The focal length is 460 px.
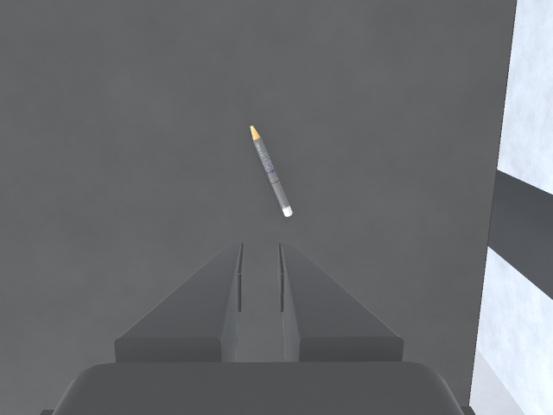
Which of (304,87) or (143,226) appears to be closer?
(304,87)

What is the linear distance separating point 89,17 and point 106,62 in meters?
0.035

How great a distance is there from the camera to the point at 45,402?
46.1cm

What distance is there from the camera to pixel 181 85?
37.3 cm

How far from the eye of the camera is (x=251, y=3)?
14.01 inches

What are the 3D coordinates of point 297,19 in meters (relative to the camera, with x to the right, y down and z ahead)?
(0.016, -0.146, 0.359)

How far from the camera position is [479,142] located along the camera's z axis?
15.24 inches

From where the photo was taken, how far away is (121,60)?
36.8 centimetres

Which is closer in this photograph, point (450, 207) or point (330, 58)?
point (330, 58)

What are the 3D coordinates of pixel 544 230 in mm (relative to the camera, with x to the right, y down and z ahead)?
(257, 22, 442)

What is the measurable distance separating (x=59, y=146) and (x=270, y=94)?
0.182 metres

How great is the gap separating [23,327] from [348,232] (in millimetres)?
317

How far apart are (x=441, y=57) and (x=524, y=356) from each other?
2.693 ft

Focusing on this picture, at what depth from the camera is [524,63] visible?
935mm

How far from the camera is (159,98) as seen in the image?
1.234 feet

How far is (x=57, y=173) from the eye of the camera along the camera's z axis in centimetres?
39.4

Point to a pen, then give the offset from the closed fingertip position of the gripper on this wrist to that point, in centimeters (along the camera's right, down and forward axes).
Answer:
[270, 172], offset (0.1, -5.0, 20.7)
